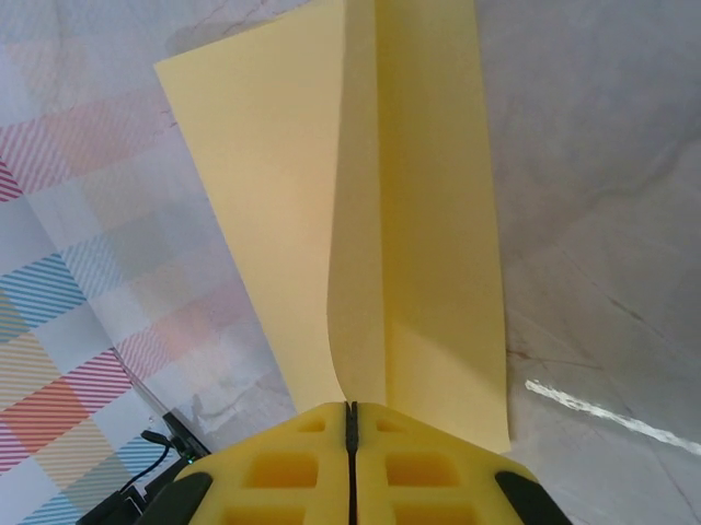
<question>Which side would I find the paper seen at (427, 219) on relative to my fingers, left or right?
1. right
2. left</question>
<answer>1.</answer>
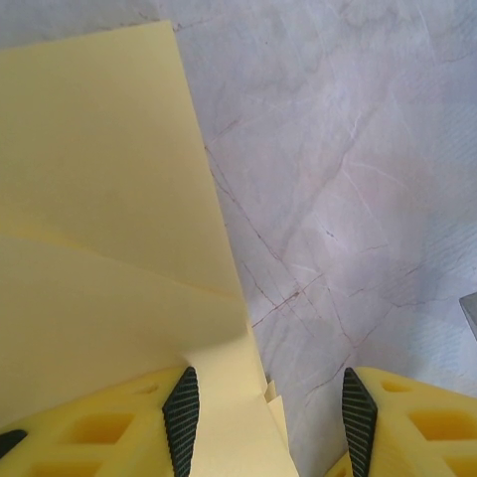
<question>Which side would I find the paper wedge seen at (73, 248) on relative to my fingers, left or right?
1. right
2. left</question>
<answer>2.</answer>
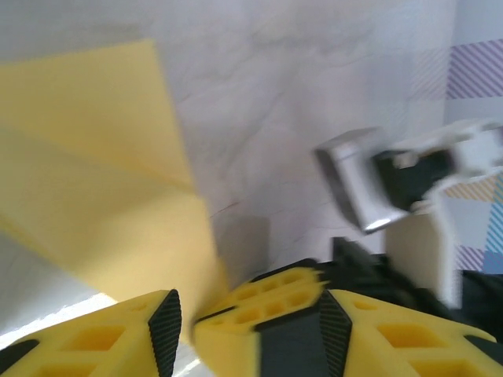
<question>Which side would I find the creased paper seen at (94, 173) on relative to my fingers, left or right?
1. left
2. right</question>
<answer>1.</answer>
